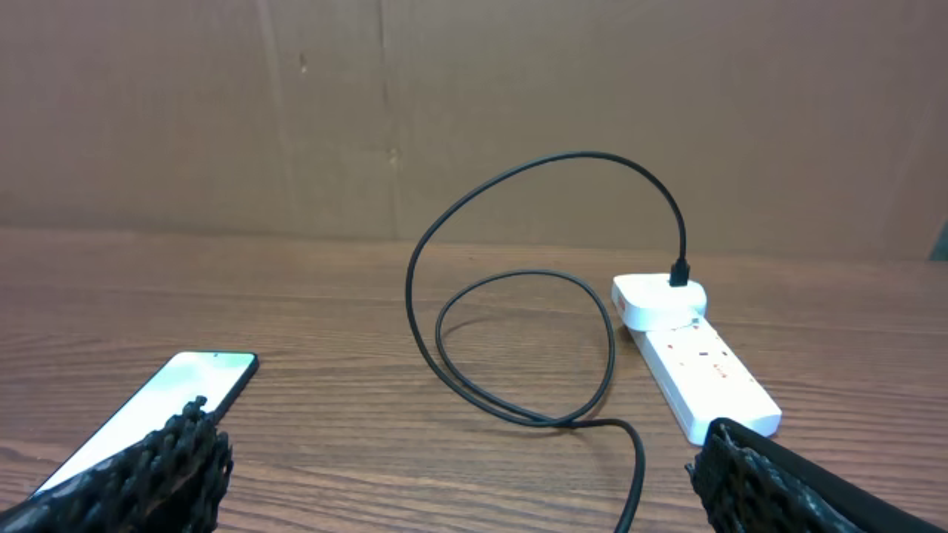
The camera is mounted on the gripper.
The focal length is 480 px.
From the fingertips, the distance to the phone comes to 36cm.
